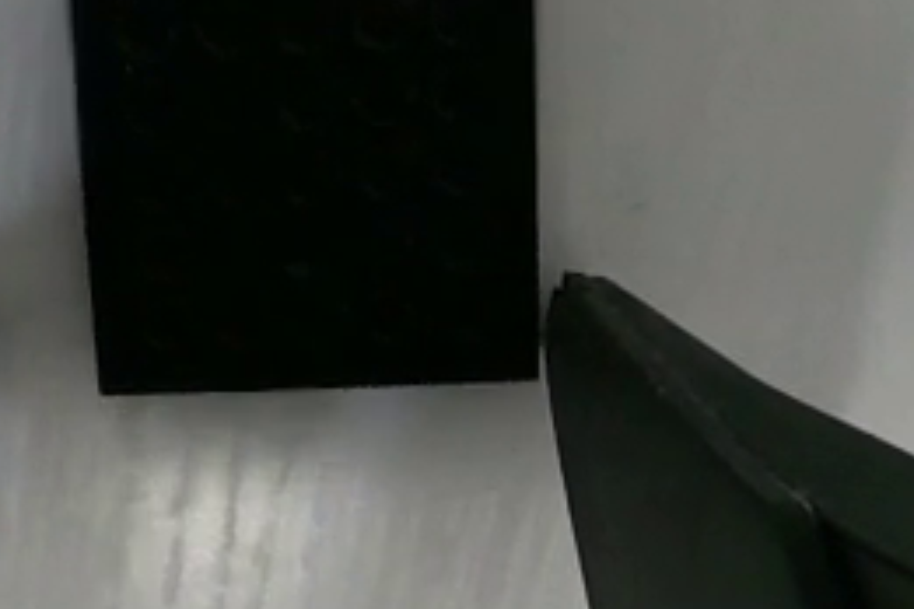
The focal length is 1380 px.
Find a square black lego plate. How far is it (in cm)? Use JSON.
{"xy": [309, 124], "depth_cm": 14.2}
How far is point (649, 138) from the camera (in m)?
0.14
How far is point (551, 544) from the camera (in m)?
0.15
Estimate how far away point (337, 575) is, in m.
0.15
